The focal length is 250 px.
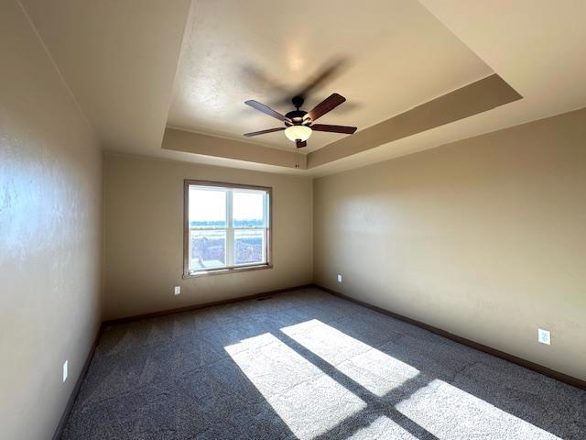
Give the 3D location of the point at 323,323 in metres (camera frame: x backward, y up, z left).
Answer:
(-3.51, -1.43, -0.43)

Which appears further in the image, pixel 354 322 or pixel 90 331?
pixel 354 322

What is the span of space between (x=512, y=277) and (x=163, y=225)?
174 inches

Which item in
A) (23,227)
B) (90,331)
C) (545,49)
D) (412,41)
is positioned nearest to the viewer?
(23,227)

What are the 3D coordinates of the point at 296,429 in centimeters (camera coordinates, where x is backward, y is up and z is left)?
(-173, -143, -2)

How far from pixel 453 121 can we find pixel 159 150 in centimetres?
346

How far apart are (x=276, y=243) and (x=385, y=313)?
2230mm

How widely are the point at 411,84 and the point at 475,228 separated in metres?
1.76

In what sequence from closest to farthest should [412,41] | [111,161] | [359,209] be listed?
1. [412,41]
2. [111,161]
3. [359,209]

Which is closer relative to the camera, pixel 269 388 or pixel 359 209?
pixel 269 388

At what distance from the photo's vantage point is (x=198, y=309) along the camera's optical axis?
402 cm

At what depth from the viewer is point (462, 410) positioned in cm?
189

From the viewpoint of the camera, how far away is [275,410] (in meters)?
1.90

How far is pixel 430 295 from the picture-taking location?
10.9ft

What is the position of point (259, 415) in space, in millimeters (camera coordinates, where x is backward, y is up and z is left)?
(-1846, -1424, 243)

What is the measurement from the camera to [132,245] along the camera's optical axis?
360 centimetres

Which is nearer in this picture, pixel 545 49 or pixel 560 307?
pixel 545 49

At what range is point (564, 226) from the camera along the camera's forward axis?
2.29m

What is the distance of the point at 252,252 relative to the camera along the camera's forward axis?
4758 millimetres

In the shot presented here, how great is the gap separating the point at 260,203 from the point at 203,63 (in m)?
2.97

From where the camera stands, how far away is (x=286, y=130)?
2.54m

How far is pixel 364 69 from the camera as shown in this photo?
2100mm

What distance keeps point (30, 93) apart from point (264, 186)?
3.51m
